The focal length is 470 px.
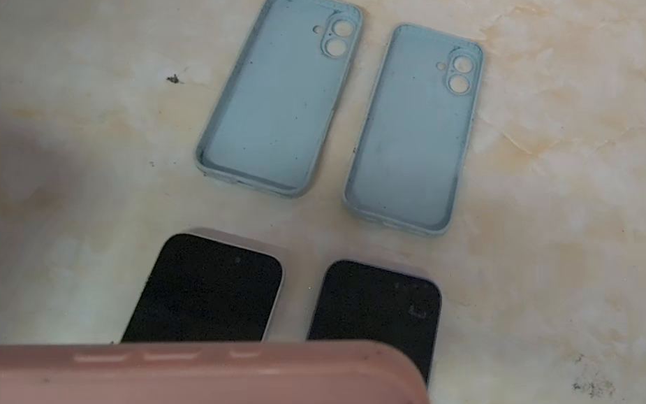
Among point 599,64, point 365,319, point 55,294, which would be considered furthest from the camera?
point 599,64

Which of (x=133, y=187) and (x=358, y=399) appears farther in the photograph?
(x=133, y=187)

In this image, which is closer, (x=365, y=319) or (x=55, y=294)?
(x=365, y=319)

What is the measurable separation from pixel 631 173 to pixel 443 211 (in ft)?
0.491

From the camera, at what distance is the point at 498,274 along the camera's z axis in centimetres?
28.7

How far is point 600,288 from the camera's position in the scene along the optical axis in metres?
0.280

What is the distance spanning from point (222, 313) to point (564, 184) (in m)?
0.234

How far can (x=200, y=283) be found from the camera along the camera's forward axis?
28.7 cm

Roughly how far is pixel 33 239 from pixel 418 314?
221 mm

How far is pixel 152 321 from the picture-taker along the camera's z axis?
0.927 ft

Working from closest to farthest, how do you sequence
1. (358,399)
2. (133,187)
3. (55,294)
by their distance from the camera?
(358,399), (55,294), (133,187)

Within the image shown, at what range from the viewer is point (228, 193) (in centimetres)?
31.5

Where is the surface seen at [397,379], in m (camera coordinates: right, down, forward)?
(0.015, 0.031, 0.091)

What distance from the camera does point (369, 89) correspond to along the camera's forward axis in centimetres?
33.8

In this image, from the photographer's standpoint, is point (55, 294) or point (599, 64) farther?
point (599, 64)

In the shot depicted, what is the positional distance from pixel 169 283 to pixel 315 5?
0.212 metres

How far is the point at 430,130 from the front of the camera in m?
0.322

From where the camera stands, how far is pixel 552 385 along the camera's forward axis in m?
0.263

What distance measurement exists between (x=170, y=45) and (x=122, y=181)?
9.8 centimetres

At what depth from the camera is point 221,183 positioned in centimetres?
31.7

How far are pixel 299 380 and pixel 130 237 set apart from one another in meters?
0.236

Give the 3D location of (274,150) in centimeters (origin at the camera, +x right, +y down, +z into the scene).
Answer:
(-2.9, -3.3, 32.2)

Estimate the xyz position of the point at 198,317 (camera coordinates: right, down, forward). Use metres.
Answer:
(-0.063, 0.058, 0.281)
